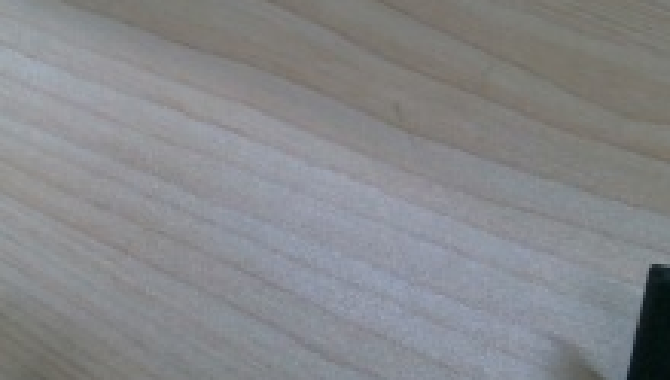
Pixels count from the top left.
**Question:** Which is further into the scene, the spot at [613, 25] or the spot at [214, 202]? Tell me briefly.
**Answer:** The spot at [613, 25].

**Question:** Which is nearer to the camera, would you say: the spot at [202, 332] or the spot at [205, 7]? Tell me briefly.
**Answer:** Should be the spot at [202, 332].

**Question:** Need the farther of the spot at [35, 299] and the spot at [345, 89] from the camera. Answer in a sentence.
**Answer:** The spot at [345, 89] is the more distant one.

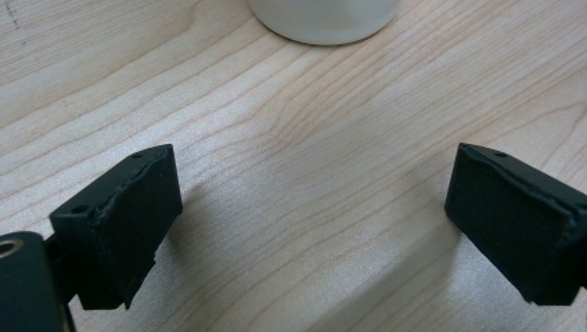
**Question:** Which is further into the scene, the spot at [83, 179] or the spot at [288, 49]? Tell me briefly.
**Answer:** The spot at [288, 49].

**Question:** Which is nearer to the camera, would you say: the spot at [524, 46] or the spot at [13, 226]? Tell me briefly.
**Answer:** Should be the spot at [13, 226].

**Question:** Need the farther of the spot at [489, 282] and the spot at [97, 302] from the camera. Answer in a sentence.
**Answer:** The spot at [489, 282] is the more distant one.

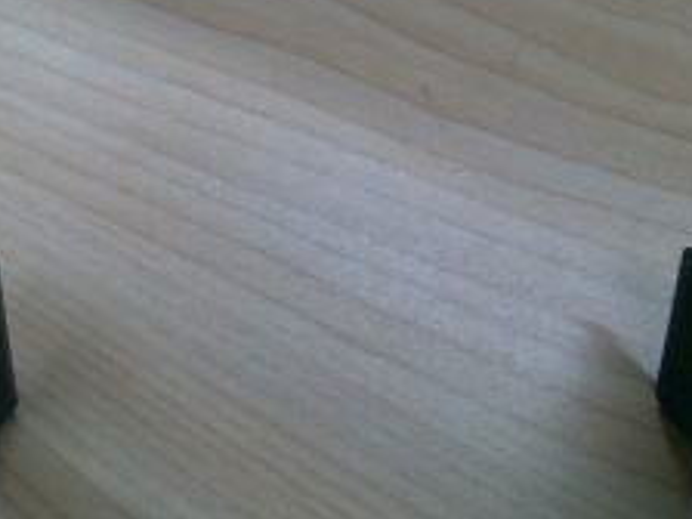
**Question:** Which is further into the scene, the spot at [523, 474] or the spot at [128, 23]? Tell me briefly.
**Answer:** The spot at [128, 23].

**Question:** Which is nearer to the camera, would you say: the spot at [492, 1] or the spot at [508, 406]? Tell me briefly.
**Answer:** Should be the spot at [508, 406].

